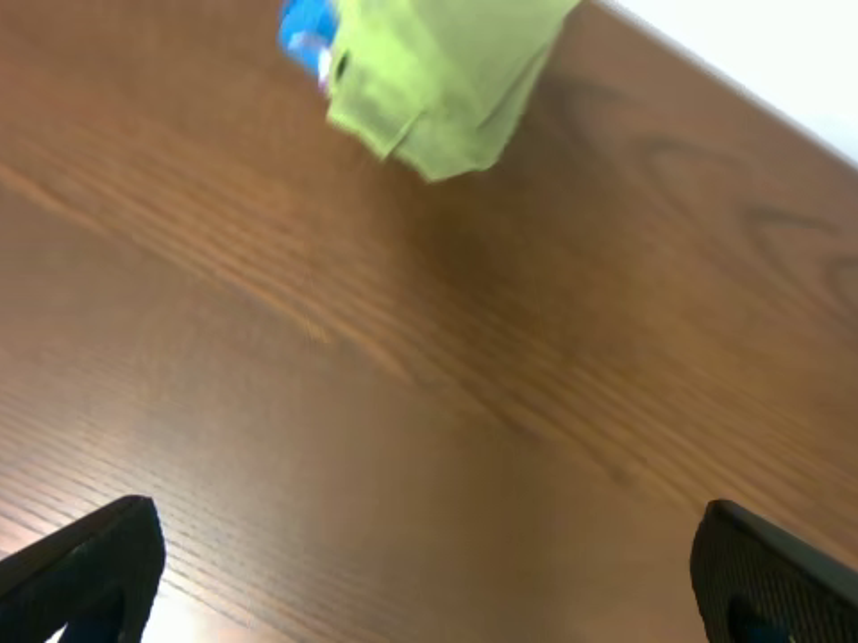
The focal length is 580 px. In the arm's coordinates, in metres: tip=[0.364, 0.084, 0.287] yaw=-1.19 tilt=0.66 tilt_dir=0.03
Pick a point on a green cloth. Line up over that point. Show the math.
Green cloth: at (440, 59)
Spot straight below the gripper: (300, 439)
Error right in the picture ≈ 0.067 m
Error up in the picture ≈ 0.229 m
Picture right, in the arm's axes = (cos(yaw), sin(yaw)) = (cos(-1.19), sin(-1.19)) = (0.372, -0.928)
Picture up, in the arm's axes = (-sin(yaw), cos(yaw)) = (0.928, 0.372)
Move = error right * picture right + error up * picture up = 0.067 * (0.372, -0.928) + 0.229 * (0.928, 0.372) = (0.237, 0.023) m
Goal = tip + move = (0.364, 0.084) + (0.237, 0.023) = (0.601, 0.107) m
Length of the move = sqrt(0.237^2 + 0.023^2) = 0.238 m
Lined up already (within 0.02 m)? 0.238 >= 0.02, so no
